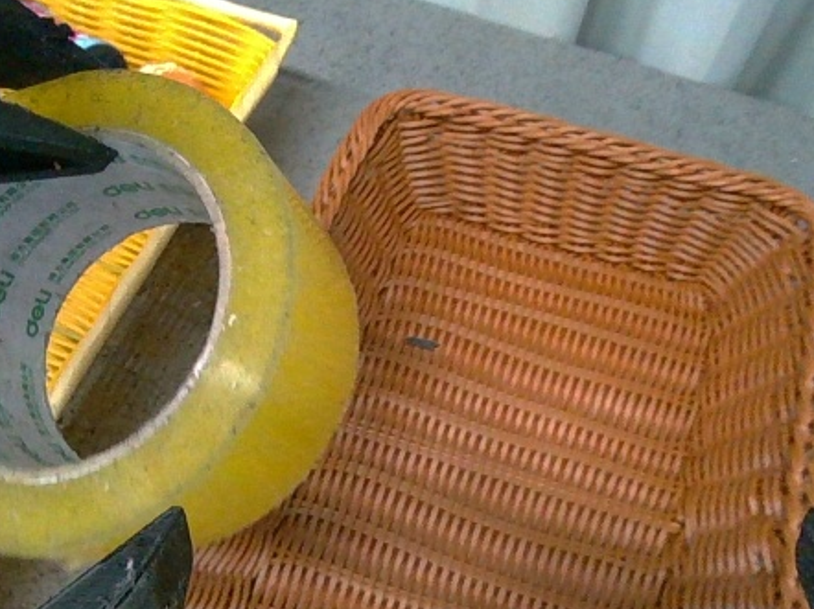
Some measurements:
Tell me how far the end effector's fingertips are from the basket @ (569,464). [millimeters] 253 millimetres.
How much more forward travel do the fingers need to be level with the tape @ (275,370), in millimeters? 51 millimetres.
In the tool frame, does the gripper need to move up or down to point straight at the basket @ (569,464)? Down.
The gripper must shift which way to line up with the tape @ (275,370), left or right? Left.
